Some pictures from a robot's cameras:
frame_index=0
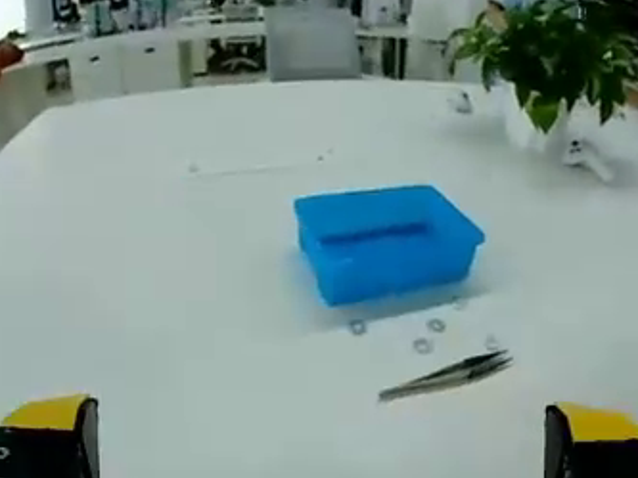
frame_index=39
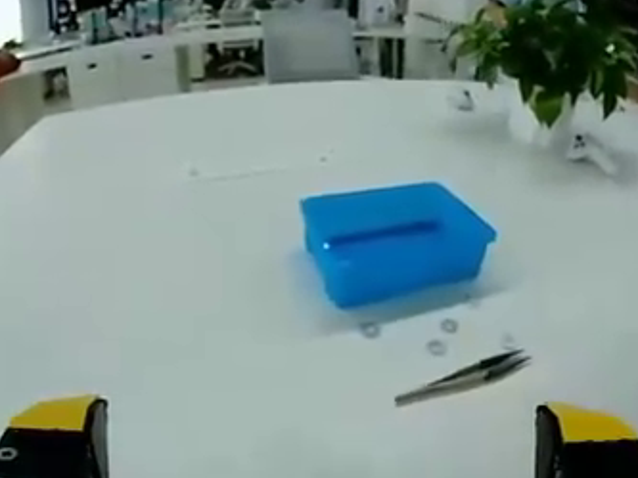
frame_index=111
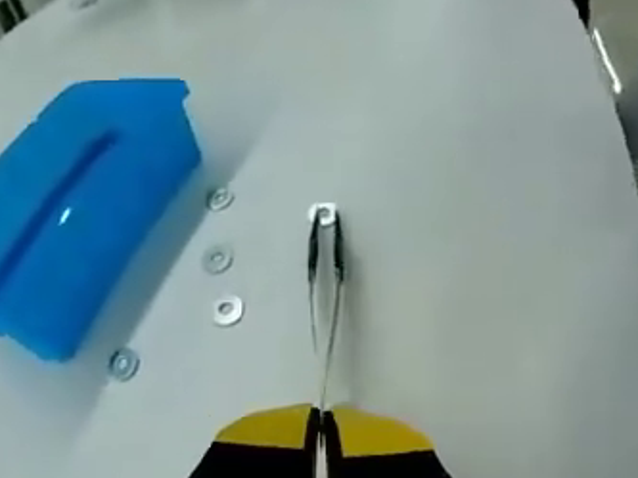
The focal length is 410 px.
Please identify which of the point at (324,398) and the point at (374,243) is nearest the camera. the point at (324,398)
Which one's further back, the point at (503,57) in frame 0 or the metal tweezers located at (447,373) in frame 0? the point at (503,57) in frame 0
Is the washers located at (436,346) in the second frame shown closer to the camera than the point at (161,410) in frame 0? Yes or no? no
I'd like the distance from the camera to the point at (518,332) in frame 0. 0.340 m
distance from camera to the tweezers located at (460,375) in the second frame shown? 0.293 m
